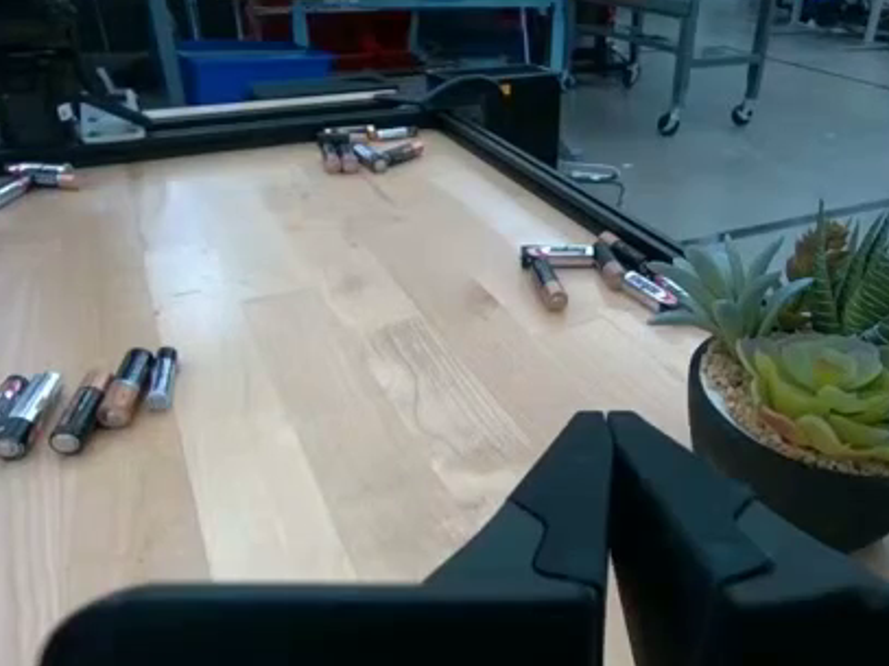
Q1. If this photo were rotated 90 degrees clockwise, would the copper-and-black battery located at (75, 431) end up nearer the top or bottom?
A1. top

Q2. What sign is the copper-and-black battery located at (75, 431)'s horizontal offset from centre if leftward counts as positive, positive or negative?
A2. positive

